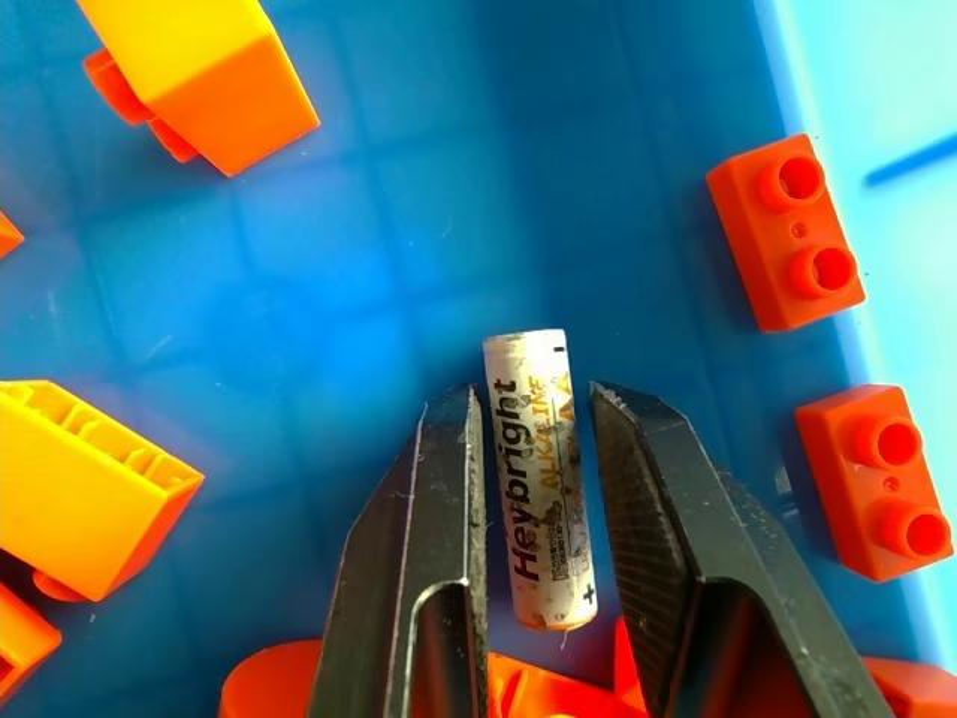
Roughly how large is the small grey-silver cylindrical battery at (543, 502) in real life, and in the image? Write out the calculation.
Real size ≈ 4.7 cm
Edge pixels: (523, 333), (558, 630)
Apparent size = √((558 - 523)² + (630 - 333)²) = 299 px
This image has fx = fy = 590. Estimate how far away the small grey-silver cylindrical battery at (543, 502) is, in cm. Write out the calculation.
Depth = focal length × real size / apparent size = 590 × 4.7 / 299 = 9.3 cm
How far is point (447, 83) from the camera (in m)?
0.103
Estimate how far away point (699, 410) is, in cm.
10.4
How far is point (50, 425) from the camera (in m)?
0.082
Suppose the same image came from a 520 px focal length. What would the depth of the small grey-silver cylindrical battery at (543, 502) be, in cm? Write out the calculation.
Depth = focal length × real size / apparent size = 520 × 4.7 / 299 = 8.2 cm
